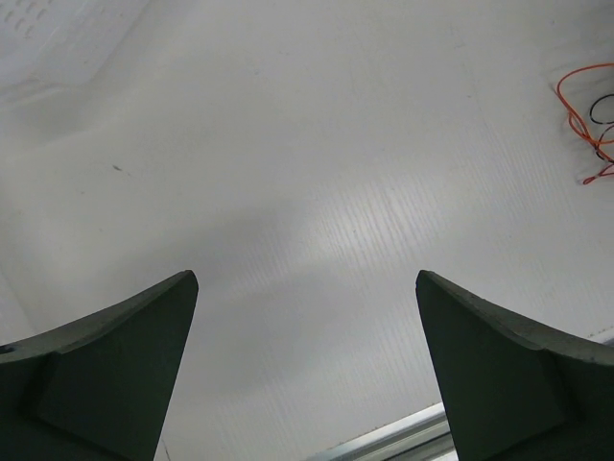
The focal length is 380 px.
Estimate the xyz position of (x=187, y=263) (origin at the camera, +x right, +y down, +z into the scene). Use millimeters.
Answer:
(-89, 18, 301)

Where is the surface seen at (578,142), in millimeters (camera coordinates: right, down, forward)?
(238, -83, 308)

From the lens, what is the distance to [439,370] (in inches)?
4.88

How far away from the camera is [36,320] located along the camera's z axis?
0.295 metres

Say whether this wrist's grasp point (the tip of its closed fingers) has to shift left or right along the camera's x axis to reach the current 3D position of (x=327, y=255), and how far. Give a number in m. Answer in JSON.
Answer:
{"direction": "right", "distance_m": 0.025}

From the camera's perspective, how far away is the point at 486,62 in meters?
0.309

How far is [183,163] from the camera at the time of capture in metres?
0.303

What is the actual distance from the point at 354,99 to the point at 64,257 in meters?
0.266

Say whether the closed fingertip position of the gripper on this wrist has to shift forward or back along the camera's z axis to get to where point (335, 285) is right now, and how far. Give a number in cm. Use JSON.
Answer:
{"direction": "forward", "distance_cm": 15.3}

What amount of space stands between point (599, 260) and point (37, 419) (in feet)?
1.262

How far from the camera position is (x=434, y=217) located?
0.304m

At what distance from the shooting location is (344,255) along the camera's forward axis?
303 millimetres

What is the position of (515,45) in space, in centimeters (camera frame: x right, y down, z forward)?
(18.6, -16.6, 31.0)

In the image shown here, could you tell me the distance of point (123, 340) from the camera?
0.093 m

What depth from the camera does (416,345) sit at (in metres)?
0.303

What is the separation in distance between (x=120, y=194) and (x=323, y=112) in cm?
17.7

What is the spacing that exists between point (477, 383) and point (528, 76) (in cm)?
31.5

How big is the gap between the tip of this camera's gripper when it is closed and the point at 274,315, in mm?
159

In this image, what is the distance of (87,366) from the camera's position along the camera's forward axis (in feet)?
0.259

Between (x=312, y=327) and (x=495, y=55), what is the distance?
27.6 centimetres

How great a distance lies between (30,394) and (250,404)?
0.856 ft

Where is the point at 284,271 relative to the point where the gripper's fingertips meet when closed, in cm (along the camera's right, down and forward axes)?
(-1.0, 0.8, 15.3)
